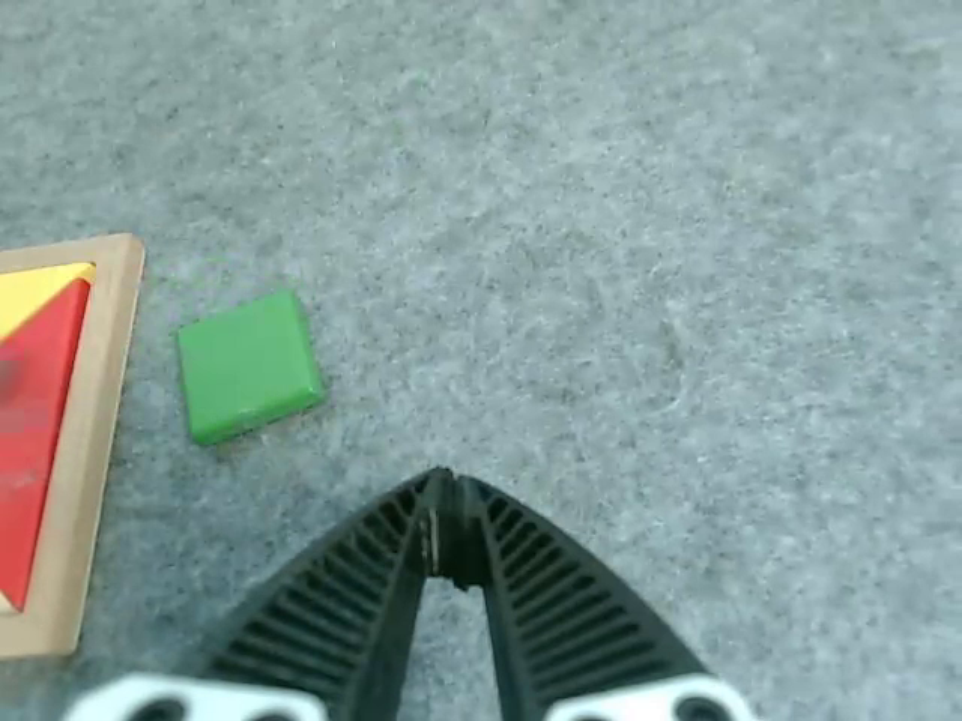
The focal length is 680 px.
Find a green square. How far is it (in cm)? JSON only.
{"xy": [251, 374], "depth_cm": 18.2}
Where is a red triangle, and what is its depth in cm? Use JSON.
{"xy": [38, 352], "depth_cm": 19.4}
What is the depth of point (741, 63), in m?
0.218
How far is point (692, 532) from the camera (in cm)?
15.9
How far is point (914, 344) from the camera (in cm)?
17.1
